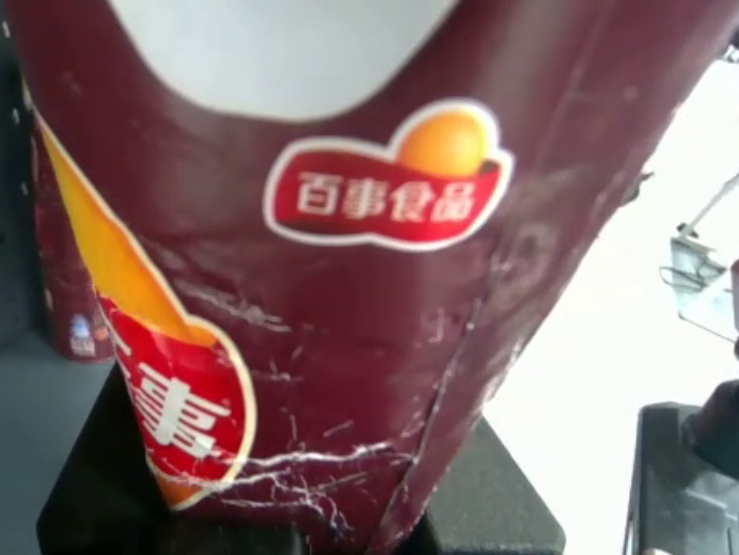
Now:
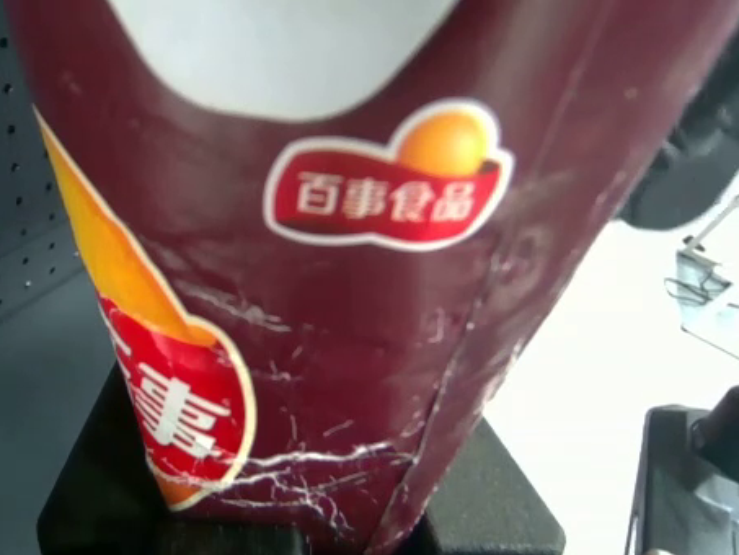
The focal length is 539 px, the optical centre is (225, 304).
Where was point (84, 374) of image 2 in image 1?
[76, 403]
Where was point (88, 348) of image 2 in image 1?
[80, 376]
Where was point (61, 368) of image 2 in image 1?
[53, 398]
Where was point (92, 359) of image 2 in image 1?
[83, 388]
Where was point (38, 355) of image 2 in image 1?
[30, 386]
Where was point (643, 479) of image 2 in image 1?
[638, 478]
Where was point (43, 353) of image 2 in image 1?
[35, 384]
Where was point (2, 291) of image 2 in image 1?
out of view
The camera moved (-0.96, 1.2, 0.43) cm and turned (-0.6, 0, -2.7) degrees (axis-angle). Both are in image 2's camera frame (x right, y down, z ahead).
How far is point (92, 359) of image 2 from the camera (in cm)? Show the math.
In image 1: (83, 388)
Lens distortion: small
Without the rotation = (83, 388) rotated by (0.6, 0, 2.7) degrees = (80, 375)
Disparity in y = 375 − 359 = 16 px
Pixels from centre = 375 − 304 = 71 px
Depth = (focal length × move down − pixels from centre × move ahead) / disparity = (539 × 1.2 − 71 × 0.43) / 16 = (646.8 − 30.53) / 16 = 616.27 / 16 = 38.5 cm
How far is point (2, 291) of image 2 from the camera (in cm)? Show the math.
In image 1: out of view, so can't triangulate
Estimated depth ≈ 38.0 cm
